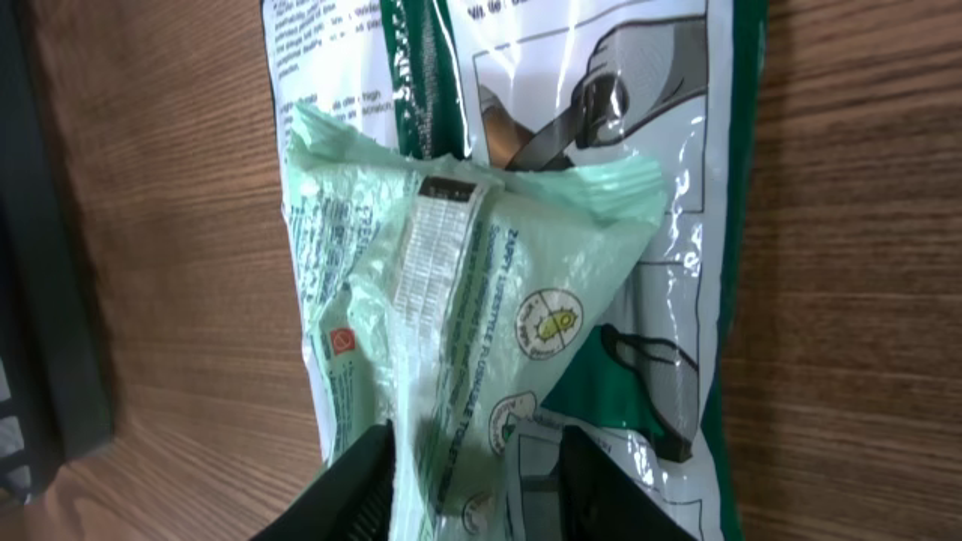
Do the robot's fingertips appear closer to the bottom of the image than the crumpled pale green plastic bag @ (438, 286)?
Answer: Yes.
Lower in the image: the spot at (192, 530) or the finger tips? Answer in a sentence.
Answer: The spot at (192, 530) is lower in the image.
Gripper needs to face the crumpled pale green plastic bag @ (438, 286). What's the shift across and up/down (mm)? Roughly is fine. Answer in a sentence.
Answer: The sideways and vertical offset from the gripper's axis to the crumpled pale green plastic bag @ (438, 286) is 6 mm left and 33 mm up.
